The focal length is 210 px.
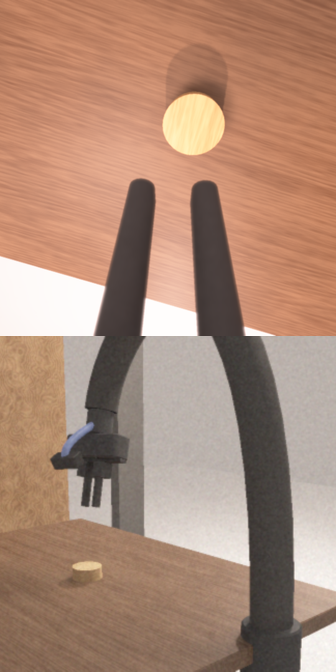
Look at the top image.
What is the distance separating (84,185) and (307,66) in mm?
262

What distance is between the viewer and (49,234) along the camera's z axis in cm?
30.2

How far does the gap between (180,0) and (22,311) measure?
2.035m

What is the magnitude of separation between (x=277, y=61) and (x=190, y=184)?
5.73 inches

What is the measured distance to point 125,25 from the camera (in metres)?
0.190

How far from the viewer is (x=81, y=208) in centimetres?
27.7

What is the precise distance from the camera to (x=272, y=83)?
19.7 centimetres

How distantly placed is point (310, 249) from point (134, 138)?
256 millimetres

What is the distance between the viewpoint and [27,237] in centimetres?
30.8

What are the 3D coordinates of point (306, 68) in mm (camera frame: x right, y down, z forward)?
(122, -88, 190)

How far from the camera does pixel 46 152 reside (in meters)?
0.249

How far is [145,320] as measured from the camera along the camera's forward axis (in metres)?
1.405

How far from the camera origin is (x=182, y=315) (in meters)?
1.346

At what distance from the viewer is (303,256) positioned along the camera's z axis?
27.4 cm

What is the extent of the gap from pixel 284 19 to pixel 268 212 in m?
0.192

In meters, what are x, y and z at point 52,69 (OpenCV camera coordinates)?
(-0.114, -0.096, 0.211)

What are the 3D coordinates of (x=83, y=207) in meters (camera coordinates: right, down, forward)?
(-0.109, 0.050, 0.276)
